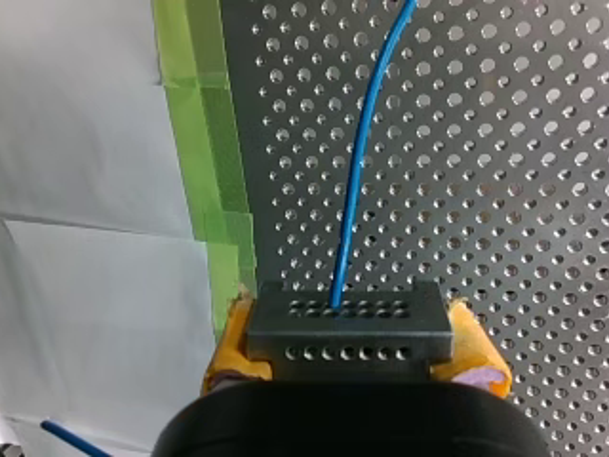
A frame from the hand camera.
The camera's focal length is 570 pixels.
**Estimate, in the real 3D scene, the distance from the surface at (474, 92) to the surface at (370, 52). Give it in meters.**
about 0.072m

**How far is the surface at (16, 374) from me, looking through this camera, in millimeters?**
about 615mm

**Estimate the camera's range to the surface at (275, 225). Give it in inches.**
about 17.3in

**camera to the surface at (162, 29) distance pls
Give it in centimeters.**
about 40.8cm

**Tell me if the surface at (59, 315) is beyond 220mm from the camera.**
yes

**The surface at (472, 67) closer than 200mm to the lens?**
no

